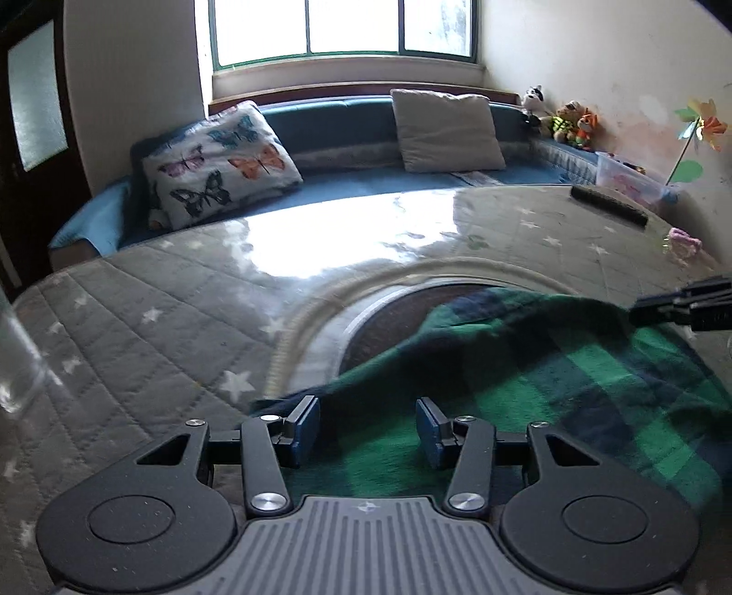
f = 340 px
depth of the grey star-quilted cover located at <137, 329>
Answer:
About 26.8 centimetres.
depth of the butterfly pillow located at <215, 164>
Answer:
About 121.8 centimetres.
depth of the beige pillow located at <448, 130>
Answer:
About 158.0 centimetres.
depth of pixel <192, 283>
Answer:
About 31.9 centimetres.
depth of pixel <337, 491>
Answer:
About 14.8 centimetres.
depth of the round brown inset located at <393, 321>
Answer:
About 27.9 centimetres.
